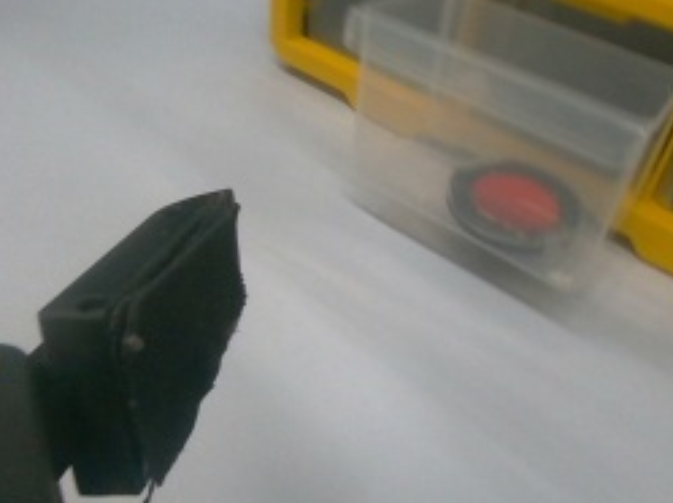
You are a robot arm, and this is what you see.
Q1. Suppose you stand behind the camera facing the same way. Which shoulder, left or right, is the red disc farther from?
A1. left

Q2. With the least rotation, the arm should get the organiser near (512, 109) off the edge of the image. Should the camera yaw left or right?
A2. left

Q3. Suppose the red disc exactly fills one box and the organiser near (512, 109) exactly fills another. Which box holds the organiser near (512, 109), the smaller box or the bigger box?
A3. the bigger box

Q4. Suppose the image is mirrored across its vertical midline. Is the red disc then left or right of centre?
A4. left

